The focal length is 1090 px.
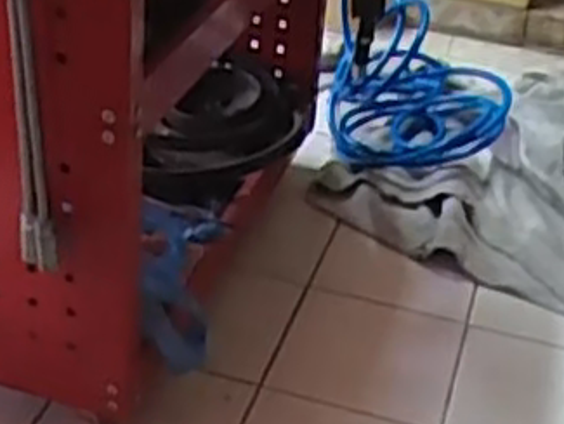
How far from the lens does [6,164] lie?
3.160 ft

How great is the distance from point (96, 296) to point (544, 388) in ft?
1.834

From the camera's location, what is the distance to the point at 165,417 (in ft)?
3.875

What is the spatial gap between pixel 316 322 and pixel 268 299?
0.097 meters

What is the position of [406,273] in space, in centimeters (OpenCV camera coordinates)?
(16.6, 8.2, 145.8)

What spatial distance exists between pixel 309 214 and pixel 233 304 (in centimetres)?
19.8

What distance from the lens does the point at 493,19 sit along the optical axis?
7.537 ft

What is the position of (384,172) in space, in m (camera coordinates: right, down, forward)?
(0.155, -0.059, 1.646)

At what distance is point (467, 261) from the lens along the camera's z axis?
1458mm

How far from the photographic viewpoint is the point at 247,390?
4.000 ft

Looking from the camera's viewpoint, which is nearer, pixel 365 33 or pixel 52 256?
pixel 52 256

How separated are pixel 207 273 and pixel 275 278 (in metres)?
0.090

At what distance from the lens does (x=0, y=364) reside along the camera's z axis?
1.101m

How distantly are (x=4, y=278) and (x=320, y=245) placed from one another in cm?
55.7

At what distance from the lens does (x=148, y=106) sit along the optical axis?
146.1 centimetres

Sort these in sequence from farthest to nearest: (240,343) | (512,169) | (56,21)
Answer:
1. (512,169)
2. (240,343)
3. (56,21)

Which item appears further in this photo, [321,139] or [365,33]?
[321,139]

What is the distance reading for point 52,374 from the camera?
1.087m

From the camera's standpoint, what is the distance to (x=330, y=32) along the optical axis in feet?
6.667

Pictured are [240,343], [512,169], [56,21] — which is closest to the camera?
[56,21]

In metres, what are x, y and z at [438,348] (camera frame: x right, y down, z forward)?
(0.187, 0.163, 1.315)

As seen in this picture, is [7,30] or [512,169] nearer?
[7,30]

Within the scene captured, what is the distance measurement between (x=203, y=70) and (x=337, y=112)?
0.333m
